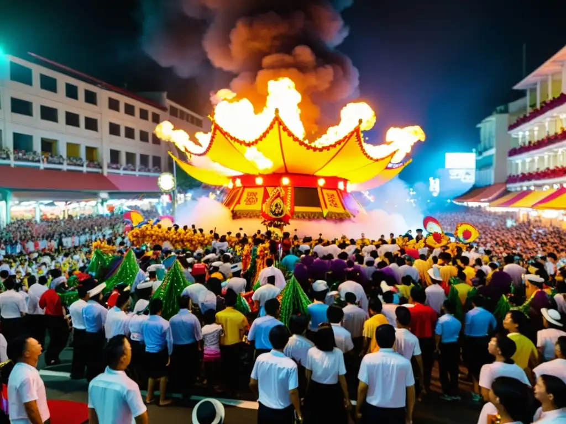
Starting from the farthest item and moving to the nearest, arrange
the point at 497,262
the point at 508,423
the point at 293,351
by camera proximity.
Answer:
1. the point at 497,262
2. the point at 293,351
3. the point at 508,423

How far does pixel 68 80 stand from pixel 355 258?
28107 millimetres

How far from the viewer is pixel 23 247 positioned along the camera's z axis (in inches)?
678

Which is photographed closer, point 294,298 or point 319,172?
point 294,298

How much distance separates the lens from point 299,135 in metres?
18.8

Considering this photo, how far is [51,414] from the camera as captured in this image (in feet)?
16.5

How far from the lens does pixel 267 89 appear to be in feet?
65.4

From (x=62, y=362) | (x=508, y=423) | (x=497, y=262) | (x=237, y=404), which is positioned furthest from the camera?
(x=497, y=262)

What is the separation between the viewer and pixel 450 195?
175 feet

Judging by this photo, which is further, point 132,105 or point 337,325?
point 132,105

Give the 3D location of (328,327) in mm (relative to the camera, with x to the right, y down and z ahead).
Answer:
(421, 1082, 3955)

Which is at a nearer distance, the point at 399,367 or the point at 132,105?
the point at 399,367

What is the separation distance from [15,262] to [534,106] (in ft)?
106

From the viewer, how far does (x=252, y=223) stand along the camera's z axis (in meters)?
18.5

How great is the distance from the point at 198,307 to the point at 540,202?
18805 millimetres

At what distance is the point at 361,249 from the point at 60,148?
2485 cm

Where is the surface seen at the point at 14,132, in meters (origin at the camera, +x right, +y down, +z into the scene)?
(-15.71, -4.67, 24.73)

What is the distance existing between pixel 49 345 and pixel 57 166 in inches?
915

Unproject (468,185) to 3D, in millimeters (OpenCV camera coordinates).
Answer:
(22954, -3318, 52406)

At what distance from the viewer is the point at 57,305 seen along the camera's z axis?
23.1 ft

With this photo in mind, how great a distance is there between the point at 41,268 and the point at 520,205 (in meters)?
23.5

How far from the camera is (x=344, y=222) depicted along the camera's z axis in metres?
19.0

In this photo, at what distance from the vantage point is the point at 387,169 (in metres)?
21.6
